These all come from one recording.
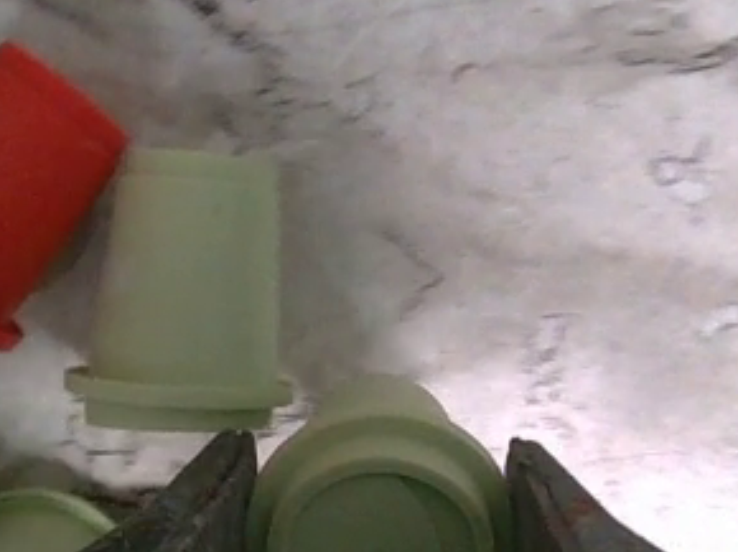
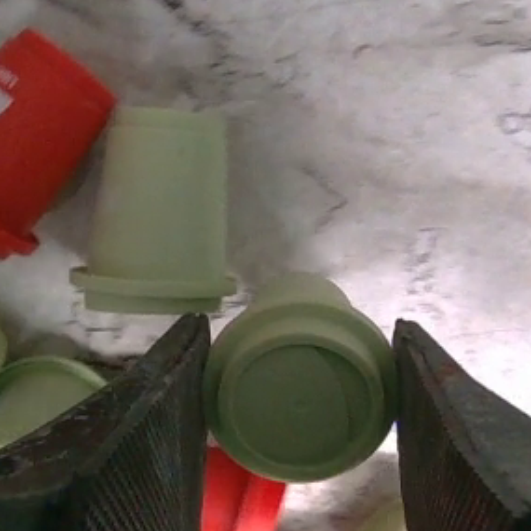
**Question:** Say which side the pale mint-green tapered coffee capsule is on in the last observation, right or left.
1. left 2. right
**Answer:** 1

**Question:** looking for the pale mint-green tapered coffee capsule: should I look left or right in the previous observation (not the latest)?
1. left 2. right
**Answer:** 1

